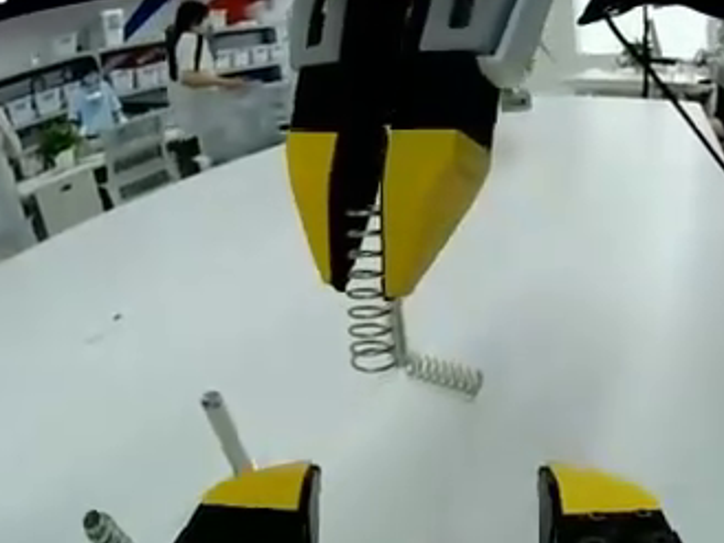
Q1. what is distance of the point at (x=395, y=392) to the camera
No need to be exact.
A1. 29 centimeters

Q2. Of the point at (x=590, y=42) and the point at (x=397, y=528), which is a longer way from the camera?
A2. The point at (x=590, y=42)

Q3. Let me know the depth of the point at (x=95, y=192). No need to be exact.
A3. 248 centimeters

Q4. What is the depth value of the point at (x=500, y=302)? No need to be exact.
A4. 37 centimeters

